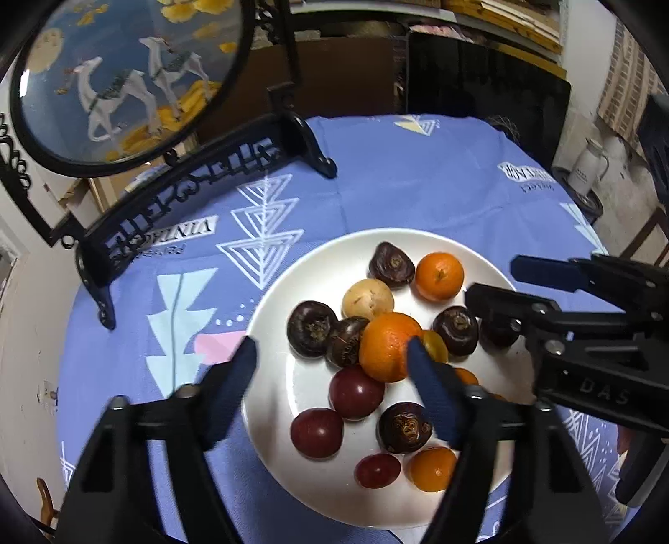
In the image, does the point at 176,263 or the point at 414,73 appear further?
the point at 414,73

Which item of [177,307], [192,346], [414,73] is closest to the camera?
[192,346]

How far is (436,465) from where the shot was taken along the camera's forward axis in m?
0.12

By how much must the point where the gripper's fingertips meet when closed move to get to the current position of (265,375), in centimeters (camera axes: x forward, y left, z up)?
(5.5, 5.1, -4.3)

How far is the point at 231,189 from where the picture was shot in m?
0.36

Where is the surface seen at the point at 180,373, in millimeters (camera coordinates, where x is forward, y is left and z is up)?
(209, 148, -97)

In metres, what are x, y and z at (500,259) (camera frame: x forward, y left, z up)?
(0.251, -0.196, 0.018)

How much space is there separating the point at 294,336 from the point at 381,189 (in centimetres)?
23.4

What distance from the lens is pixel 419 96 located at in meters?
0.81

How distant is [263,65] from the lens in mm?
262

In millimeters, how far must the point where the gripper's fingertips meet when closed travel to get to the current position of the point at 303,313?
63

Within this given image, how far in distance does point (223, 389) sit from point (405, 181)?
1.117 feet

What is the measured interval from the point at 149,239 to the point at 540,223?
57.6 centimetres

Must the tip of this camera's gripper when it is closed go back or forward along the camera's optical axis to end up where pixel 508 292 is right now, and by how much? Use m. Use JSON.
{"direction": "back", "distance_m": 0.029}

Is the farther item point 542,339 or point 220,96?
point 220,96

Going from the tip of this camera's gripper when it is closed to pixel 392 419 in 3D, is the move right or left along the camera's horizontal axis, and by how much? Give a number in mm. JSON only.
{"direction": "right", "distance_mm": 44}

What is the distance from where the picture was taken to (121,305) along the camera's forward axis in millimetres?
257

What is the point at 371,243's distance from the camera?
0.24m

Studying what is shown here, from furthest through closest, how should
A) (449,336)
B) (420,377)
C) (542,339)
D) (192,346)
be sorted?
(192,346) → (449,336) → (420,377) → (542,339)

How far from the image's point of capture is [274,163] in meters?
0.36

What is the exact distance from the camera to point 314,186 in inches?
13.49

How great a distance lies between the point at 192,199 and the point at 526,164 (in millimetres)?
595

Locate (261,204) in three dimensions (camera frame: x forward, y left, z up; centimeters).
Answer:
(33.0, 9.4, 9.6)

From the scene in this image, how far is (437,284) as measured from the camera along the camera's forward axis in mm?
206

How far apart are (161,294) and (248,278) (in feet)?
0.38

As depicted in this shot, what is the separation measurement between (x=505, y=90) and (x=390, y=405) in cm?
174.4
